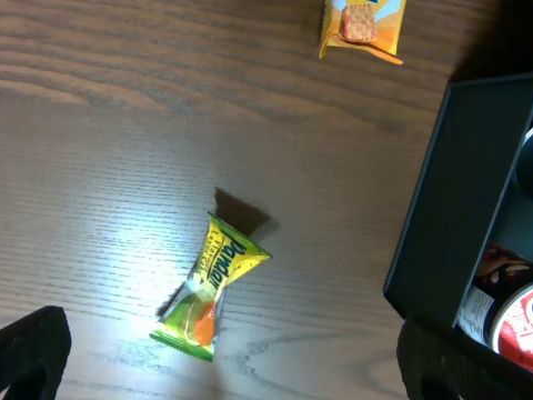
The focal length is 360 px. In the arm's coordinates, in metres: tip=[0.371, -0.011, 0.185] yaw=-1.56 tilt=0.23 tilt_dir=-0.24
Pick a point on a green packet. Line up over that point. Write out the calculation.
Green packet: at (230, 256)
Where the gripper would land: (215, 187)
Gap right in the picture ≈ 0.011 m
Gap up in the picture ≈ -0.043 m
Picture right, in the arm's axes = (cos(yaw), sin(yaw)) = (cos(-1.56), sin(-1.56)) = (0.011, -1.000)
Picture up, in the arm's axes = (-sin(yaw), cos(yaw)) = (1.000, 0.011)
Move = gap right · picture right + gap up · picture up = 0.011 · (0.011, -1.000) + (-0.043) · (1.000, 0.011) = (-0.043, -0.011) m
Target = tip + move = (0.371, -0.011) + (-0.043, -0.011) = (0.328, -0.022) m
Length of the move = √((-0.043)² + (-0.011)²) = 0.044 m
Lined up before the move (within 0.02 m)? 0.044 ≥ 0.02, so no
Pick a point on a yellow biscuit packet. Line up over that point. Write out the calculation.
Yellow biscuit packet: at (360, 21)
Where the gripper would land: (215, 187)
Gap right in the picture ≈ 0.092 m
Gap up in the picture ≈ 0.116 m
Picture right, in the arm's axes = (cos(yaw), sin(yaw)) = (cos(-1.56), sin(-1.56)) = (0.011, -1.000)
Picture up, in the arm's axes = (-sin(yaw), cos(yaw)) = (1.000, 0.011)
Move = gap right · picture right + gap up · picture up = 0.092 · (0.011, -1.000) + 0.116 · (1.000, 0.011) = (0.117, -0.091) m
Target = tip + move = (0.371, -0.011) + (0.117, -0.091) = (0.488, -0.102) m
Length of the move = √(0.117² + (-0.091)²) = 0.148 m
Lined up before the move (within 0.02 m)? 0.148 ≥ 0.02, so no
